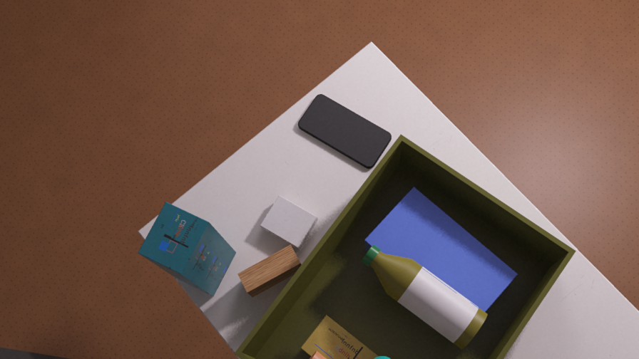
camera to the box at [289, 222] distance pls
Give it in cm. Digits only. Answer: 122
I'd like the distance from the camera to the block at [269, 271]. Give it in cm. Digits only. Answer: 116
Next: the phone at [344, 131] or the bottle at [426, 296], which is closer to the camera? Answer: bottle
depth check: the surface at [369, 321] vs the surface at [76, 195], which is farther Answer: surface at [76, 195]
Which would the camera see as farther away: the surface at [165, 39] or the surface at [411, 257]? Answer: surface at [165, 39]
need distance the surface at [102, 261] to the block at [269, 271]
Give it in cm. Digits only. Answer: 100
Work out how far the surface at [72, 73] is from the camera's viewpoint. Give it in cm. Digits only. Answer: 219
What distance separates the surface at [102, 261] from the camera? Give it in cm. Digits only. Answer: 203
